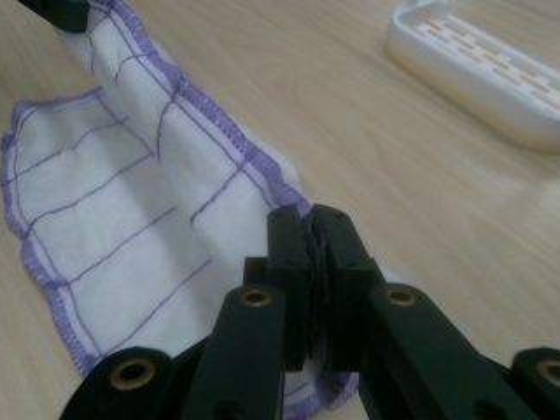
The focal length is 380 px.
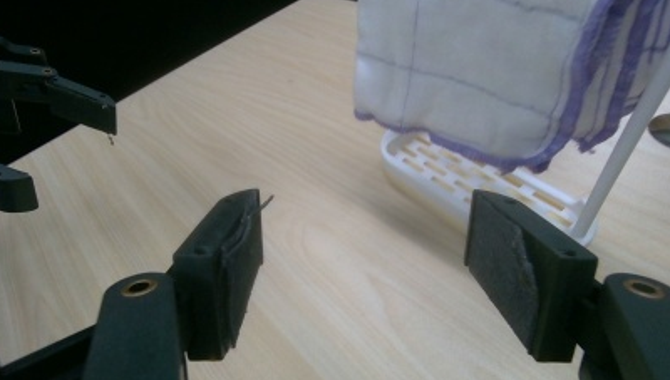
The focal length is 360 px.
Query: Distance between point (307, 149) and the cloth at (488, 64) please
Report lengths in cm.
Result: ~21.1 cm
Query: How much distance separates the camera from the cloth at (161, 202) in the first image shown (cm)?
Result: ~21.0 cm
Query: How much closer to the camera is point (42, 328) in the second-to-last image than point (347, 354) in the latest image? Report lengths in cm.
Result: 5.2 cm
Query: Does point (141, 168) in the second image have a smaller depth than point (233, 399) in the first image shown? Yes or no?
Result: no
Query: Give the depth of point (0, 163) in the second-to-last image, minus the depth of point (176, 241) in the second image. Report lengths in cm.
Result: -7.9 cm
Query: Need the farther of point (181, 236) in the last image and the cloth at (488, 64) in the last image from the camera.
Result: point (181, 236) in the last image
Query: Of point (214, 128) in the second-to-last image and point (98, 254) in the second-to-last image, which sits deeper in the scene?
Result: point (98, 254) in the second-to-last image
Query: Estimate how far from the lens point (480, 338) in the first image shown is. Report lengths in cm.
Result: ~17.3 cm
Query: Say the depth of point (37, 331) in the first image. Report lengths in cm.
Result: ~17.4 cm
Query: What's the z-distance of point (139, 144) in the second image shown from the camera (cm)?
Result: ~41.5 cm
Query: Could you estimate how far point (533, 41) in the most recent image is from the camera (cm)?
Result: ~15.4 cm
